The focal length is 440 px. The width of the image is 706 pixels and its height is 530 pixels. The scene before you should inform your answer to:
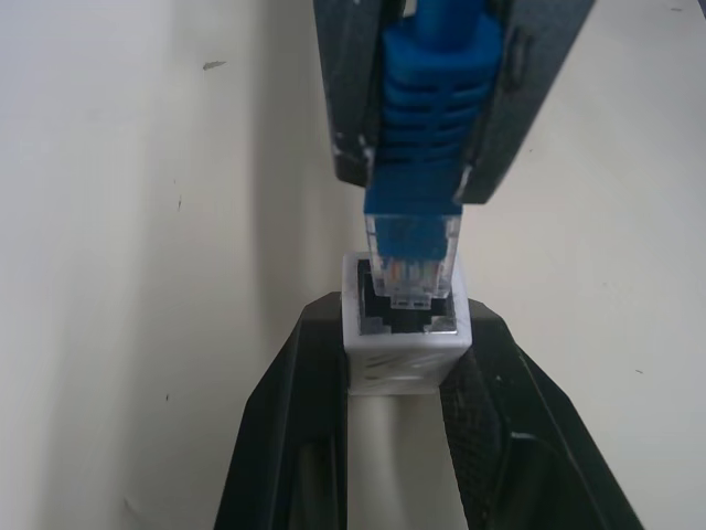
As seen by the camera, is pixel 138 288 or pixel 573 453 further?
pixel 138 288

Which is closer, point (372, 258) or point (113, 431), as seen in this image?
point (372, 258)

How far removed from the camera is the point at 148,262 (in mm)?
111

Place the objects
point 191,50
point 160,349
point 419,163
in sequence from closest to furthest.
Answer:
point 419,163 < point 160,349 < point 191,50

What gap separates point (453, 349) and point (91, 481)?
82 millimetres

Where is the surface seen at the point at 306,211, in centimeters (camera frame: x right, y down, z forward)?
(-1.3, -1.5, 11.9)

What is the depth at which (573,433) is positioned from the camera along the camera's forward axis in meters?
0.061

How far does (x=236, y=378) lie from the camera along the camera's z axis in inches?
3.94

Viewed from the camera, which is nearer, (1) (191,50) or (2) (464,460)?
(2) (464,460)

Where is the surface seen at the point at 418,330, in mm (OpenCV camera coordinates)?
(11, 10, 71)

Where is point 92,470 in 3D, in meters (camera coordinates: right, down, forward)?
(-0.056, 0.044, 0.092)

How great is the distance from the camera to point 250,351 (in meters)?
0.103

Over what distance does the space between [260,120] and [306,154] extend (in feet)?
0.060

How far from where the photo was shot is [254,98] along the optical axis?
134 mm

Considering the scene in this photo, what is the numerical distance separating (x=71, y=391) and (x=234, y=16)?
126 mm

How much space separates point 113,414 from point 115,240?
0.145ft

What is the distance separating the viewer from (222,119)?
0.426 feet

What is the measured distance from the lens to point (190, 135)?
5.00 inches

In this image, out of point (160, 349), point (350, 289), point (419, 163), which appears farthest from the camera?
point (160, 349)

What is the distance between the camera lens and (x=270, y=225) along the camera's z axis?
0.383 ft

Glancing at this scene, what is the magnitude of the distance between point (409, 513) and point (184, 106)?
12.5 cm

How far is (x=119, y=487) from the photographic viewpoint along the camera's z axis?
91 mm

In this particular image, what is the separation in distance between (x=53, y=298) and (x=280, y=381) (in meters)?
0.075
